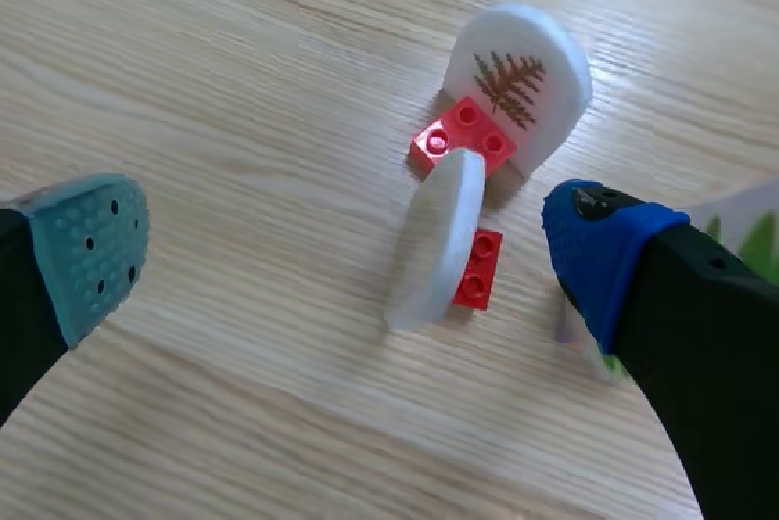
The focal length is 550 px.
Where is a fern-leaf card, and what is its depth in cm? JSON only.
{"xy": [516, 61], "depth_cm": 19.3}
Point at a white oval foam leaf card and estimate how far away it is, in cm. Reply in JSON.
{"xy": [433, 257], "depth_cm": 16.0}
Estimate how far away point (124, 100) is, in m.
0.25
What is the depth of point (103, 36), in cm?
25.6
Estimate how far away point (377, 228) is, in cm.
24.5
